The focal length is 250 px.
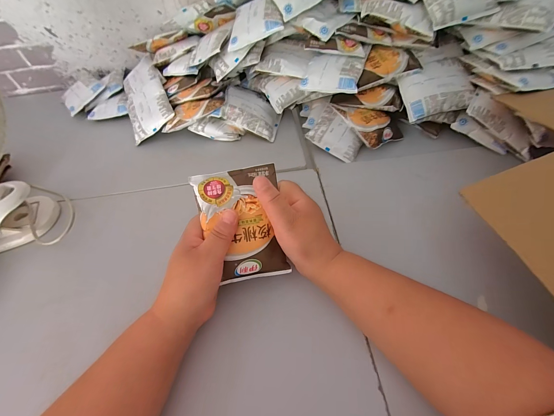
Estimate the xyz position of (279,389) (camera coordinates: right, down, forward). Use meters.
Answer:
(0.003, 0.199, 0.278)

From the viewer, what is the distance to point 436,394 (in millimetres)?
215

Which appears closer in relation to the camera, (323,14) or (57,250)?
(57,250)

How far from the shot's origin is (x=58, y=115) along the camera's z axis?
23.50 inches

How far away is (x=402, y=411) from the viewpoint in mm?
242

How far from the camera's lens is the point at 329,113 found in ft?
1.514

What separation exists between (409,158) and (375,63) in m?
0.168

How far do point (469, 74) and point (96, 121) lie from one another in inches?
28.81

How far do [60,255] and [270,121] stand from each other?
1.286ft

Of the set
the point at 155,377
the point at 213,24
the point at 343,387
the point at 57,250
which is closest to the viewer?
the point at 155,377

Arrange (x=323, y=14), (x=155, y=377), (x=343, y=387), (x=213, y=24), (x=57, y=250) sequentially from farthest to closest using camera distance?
(x=213, y=24), (x=323, y=14), (x=57, y=250), (x=343, y=387), (x=155, y=377)

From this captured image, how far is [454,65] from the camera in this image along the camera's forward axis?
42.1cm

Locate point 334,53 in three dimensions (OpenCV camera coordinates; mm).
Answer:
(96, -256, 419)

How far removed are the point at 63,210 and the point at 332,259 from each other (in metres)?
0.433

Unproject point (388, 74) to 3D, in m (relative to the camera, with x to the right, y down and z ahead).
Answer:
(0.183, -0.220, 0.417)

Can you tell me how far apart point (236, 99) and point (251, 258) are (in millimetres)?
313

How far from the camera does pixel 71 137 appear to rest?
54.8cm

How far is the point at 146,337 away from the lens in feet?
0.761

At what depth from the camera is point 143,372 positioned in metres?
0.223

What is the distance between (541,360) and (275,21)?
0.504m

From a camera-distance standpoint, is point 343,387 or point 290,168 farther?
point 290,168

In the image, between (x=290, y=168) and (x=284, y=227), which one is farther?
(x=290, y=168)

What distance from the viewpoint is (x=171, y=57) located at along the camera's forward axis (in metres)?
0.527
